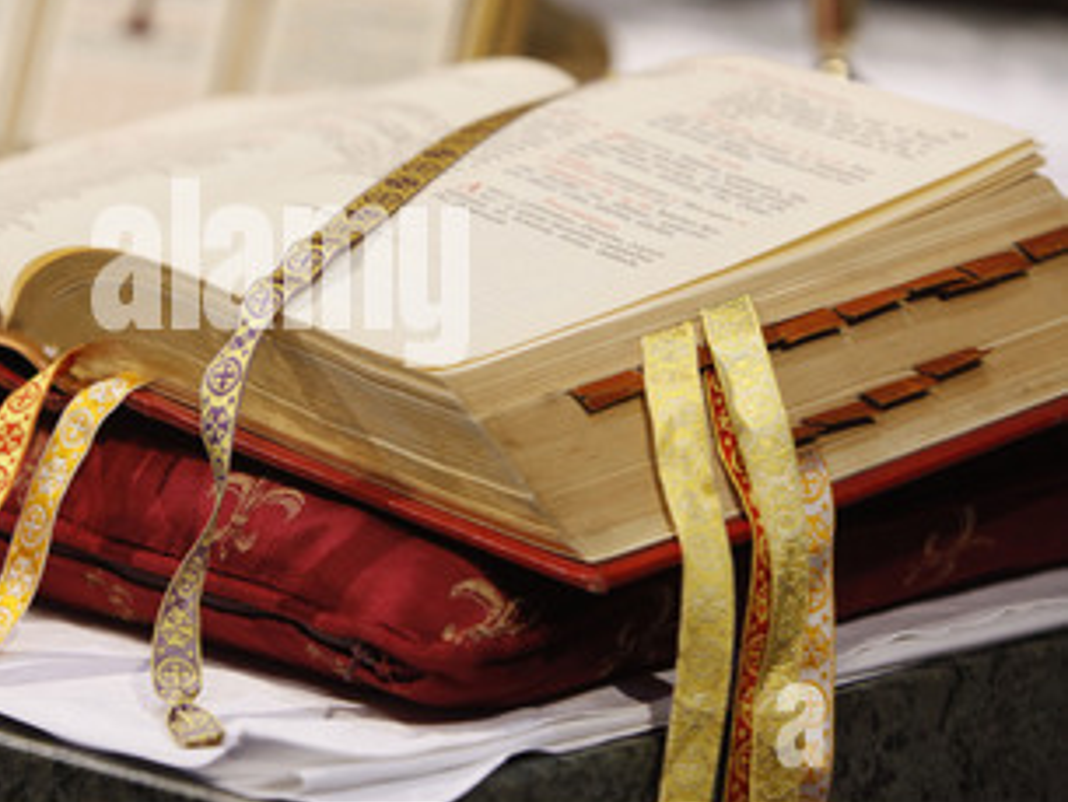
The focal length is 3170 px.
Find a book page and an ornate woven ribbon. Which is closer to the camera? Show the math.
Book page: pixel (162, 180), depth ≈ 98.7 cm
Ornate woven ribbon: pixel (229, 401), depth ≈ 87.8 cm
Compare the depths: 87.8 < 98.7
Closer to the camera: ornate woven ribbon
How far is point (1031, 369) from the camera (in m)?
0.94
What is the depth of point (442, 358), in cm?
85.0
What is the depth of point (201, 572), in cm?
88.7
